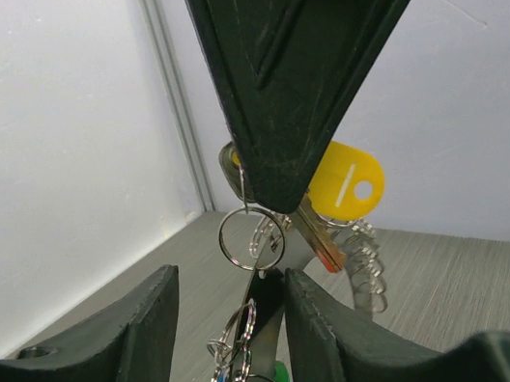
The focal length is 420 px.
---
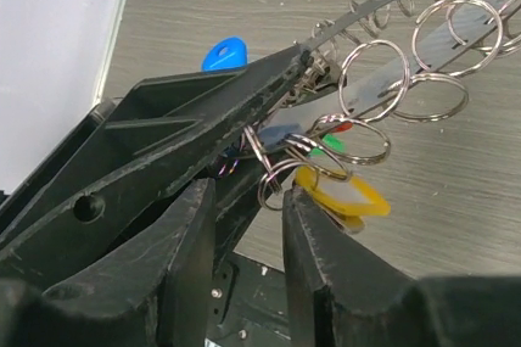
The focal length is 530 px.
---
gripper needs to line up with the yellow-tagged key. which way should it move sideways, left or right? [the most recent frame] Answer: Right.
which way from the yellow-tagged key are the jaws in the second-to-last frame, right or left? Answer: Left.
